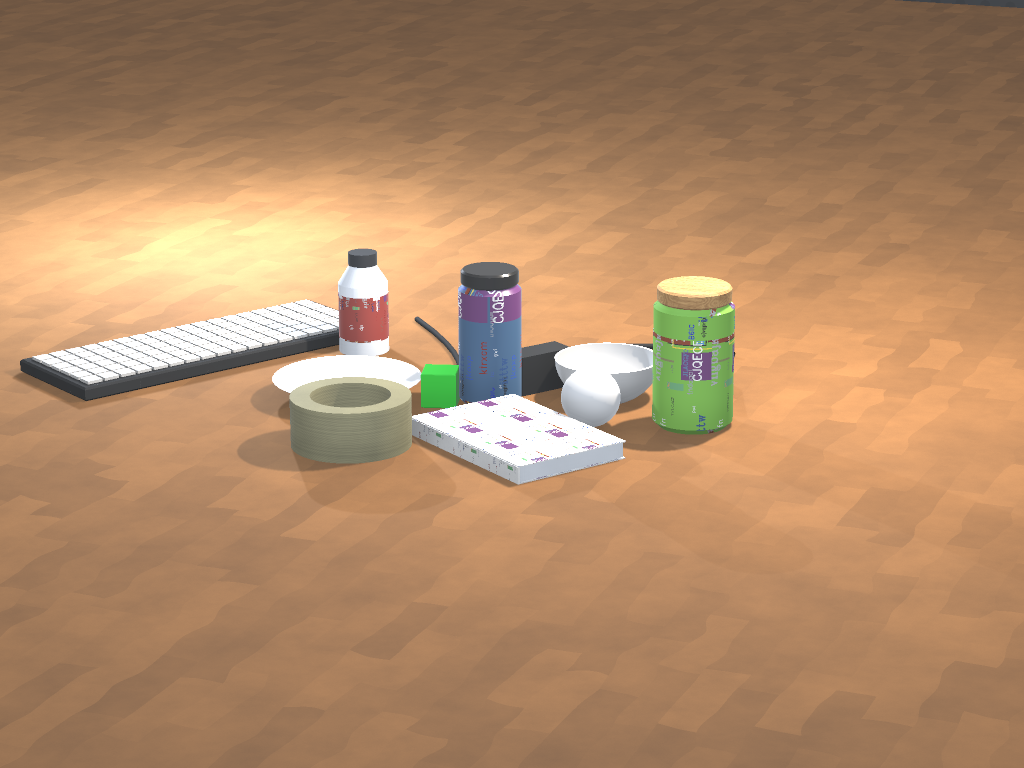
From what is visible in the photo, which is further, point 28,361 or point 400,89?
point 400,89

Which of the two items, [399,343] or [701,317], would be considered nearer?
[701,317]

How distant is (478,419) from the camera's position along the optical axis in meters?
2.48

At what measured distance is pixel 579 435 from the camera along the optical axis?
242.8 cm

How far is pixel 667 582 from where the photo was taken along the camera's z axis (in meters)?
2.12

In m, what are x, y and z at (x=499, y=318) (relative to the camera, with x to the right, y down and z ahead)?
(-0.012, -0.063, 2.527)

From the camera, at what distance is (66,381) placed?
2.61 m

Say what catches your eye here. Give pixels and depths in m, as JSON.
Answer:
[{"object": "cube", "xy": [440, 386], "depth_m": 2.556}, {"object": "jar", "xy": [489, 331], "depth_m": 2.529}]

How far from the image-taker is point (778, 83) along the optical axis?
4.15 m

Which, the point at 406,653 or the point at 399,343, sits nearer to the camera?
the point at 406,653

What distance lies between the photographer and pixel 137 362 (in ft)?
8.71

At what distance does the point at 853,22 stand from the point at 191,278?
6.562 feet

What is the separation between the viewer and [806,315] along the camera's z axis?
2.87 m

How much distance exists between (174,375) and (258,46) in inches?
75.77

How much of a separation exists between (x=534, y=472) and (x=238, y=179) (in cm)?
126.9

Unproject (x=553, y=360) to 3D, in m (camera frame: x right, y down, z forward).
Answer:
(0.041, -0.023, 2.610)

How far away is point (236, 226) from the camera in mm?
3268

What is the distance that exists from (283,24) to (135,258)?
5.418ft
